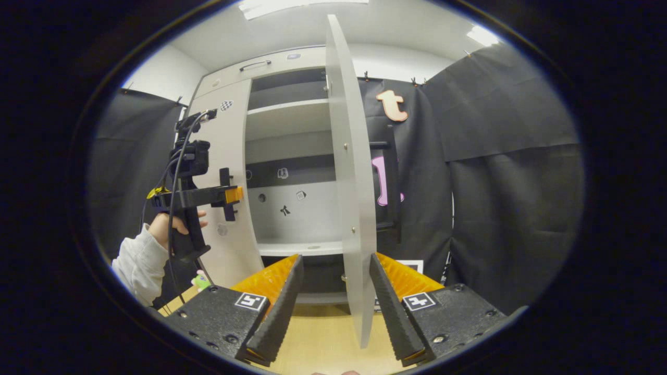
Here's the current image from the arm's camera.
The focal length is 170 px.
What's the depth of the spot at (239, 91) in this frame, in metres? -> Its depth is about 0.324 m.
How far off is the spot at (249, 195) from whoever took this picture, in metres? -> Approximately 0.636 m.
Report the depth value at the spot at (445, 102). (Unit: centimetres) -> It's about 67.9 cm away.
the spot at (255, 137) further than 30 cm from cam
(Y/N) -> Y
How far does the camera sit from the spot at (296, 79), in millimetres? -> It's roughly 389 mm from the lens.
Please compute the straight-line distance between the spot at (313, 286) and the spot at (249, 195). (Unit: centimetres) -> Close to 47.7 cm.
